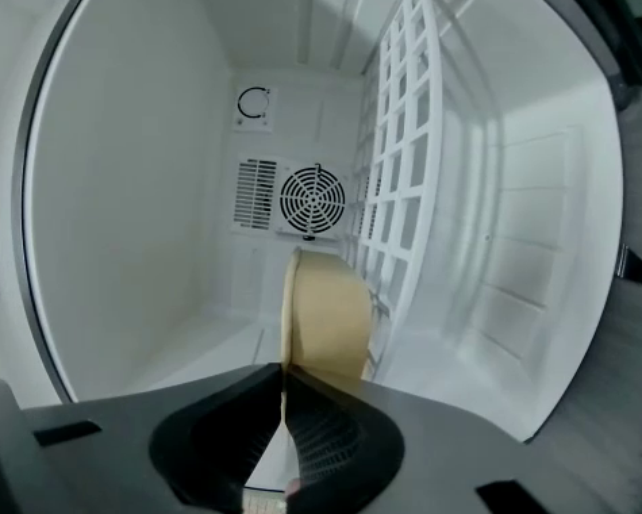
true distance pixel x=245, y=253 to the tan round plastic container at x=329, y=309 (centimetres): 19
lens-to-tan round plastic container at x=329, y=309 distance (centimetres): 11
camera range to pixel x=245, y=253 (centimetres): 26
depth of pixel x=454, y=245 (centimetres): 28
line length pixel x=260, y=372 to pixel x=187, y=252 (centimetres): 19
